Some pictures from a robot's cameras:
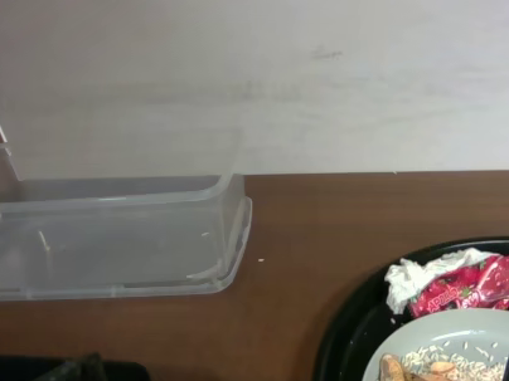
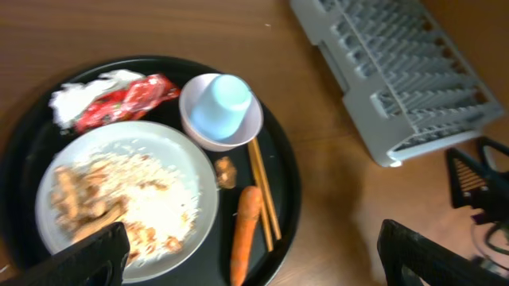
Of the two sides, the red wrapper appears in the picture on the left.
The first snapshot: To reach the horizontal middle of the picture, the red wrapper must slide left.
